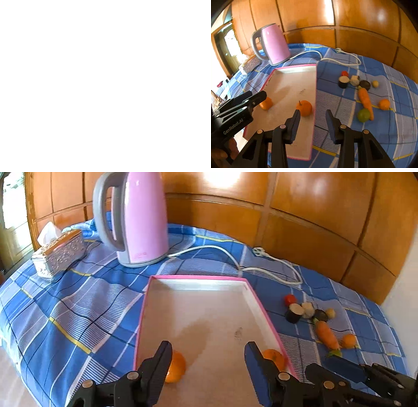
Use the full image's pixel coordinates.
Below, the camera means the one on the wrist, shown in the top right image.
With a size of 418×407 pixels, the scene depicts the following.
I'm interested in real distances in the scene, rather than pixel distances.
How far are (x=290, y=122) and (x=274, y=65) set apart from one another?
0.401 meters

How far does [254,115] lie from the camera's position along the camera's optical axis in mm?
186

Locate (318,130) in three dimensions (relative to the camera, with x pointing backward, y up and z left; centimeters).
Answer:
(-16.3, -9.0, -1.2)

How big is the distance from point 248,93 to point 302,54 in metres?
0.360

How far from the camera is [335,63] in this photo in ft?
0.996

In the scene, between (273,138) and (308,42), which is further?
(308,42)

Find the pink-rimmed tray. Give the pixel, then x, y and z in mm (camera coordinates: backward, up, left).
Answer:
(294,67), at (-303, 91, 75)

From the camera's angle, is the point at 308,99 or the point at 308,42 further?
the point at 308,42

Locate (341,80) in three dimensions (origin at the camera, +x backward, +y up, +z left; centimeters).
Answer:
(-23.0, 3.1, -8.8)

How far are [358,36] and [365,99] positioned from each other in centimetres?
34.6

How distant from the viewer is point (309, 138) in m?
0.150

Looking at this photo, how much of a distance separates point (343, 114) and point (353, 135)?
128 mm

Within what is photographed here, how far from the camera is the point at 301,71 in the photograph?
1.016 ft

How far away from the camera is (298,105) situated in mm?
176

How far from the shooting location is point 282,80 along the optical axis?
29.1cm

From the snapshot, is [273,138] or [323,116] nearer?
[273,138]

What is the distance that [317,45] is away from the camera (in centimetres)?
43.7

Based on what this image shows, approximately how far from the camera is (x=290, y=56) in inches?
16.63
